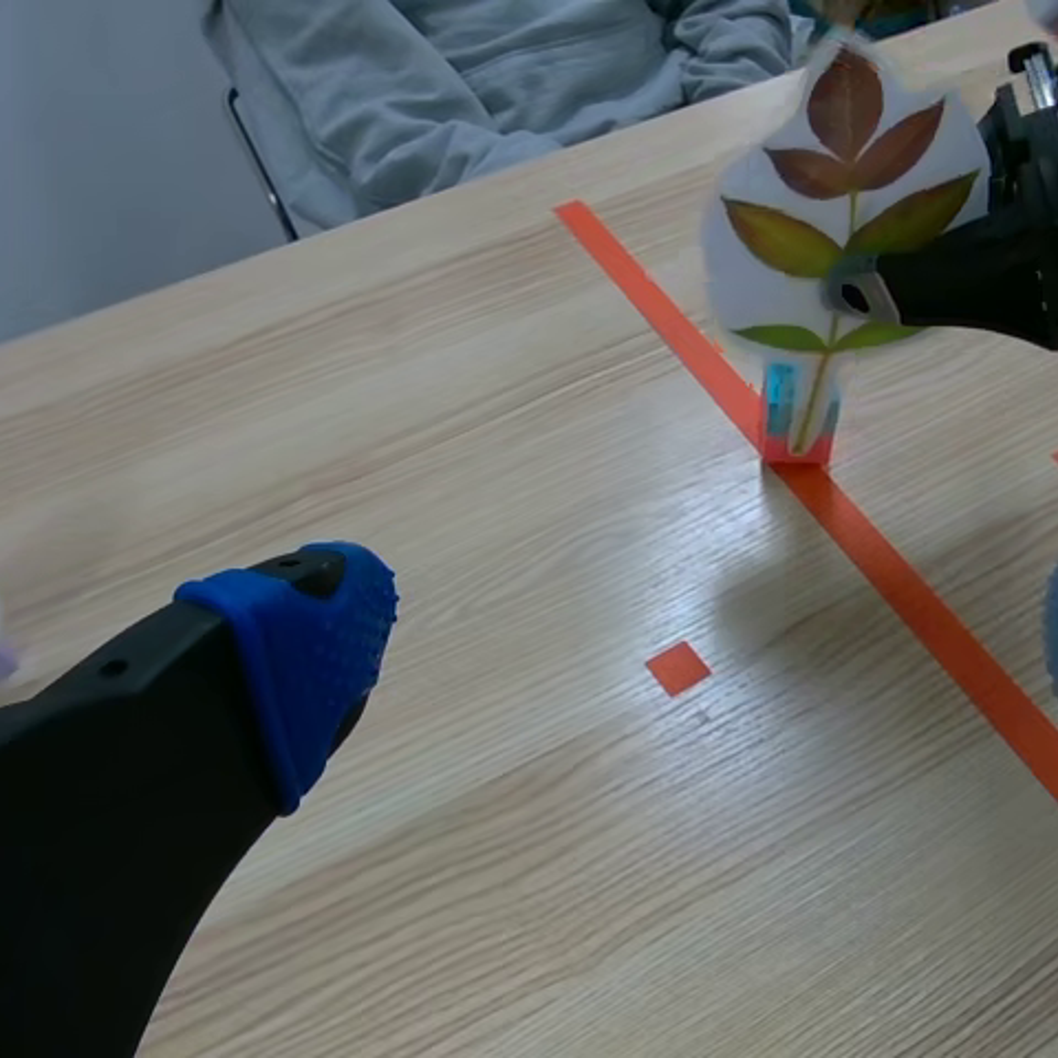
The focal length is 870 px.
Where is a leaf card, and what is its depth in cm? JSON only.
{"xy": [843, 221], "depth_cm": 28.3}
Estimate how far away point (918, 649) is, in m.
0.35
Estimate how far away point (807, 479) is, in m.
0.41
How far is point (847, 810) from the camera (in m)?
0.32
